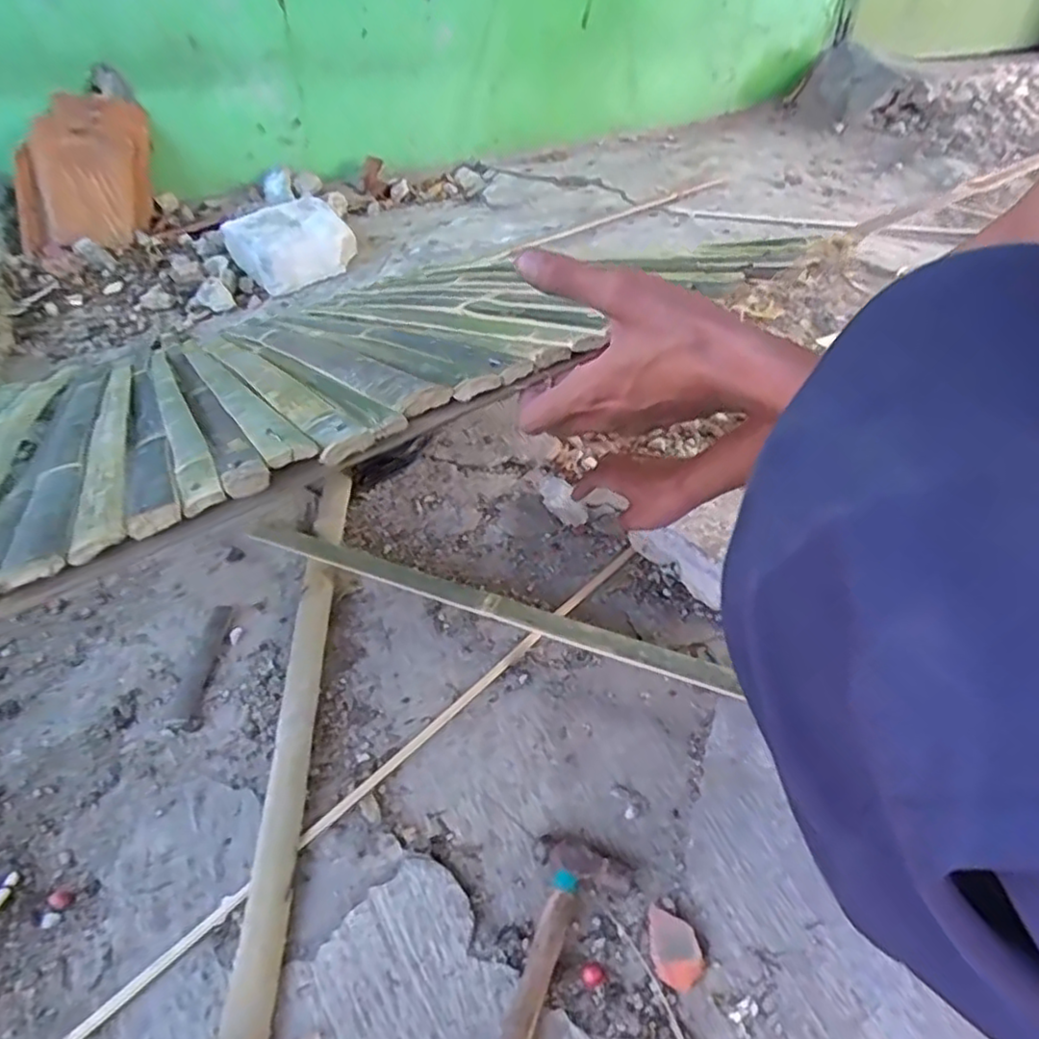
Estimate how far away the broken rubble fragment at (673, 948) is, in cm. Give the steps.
Opposite edges: (655, 904), (684, 993)
Real size: about 7.0 cm
Size in pixels = sqrt((684 - 655)^2 + (993 - 904)^2) = 94 px
Focal length: about 670 px
Distance = focal length * real size / size in pixels = 670 * 7.0 / 94 = 49.9 cm
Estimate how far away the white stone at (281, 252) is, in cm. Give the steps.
Opposite edges: (236, 265), (347, 224)
Real size: about 24.4 cm
Size in pixels = sqrt((347 - 236)^2 + (265 - 224)^2) = 118 px
Distance = focal length * real size / size in pixels = 670 * 24.4 / 118 = 138.5 cm
